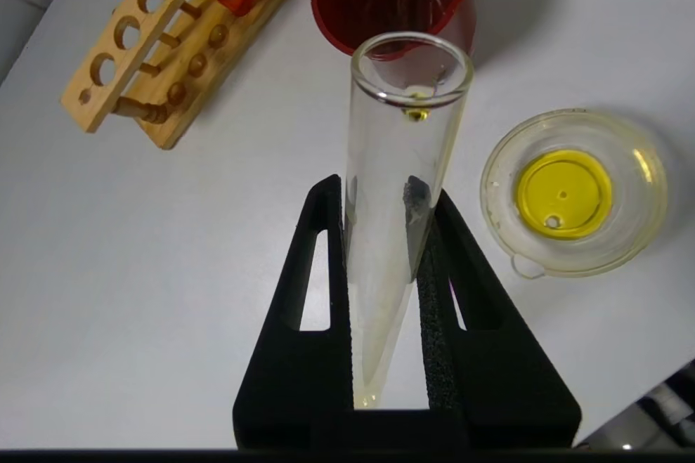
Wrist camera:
What's the spatial distance between the container seen at (640, 168) and the wooden rack seen at (131, 62)? In millimetres, please. Leave out the unit.
Answer: 314
What's the minimum gripper opening that fits around the container seen at (640, 168)? In millimetres, please. Leave out the unit.
Answer: 102
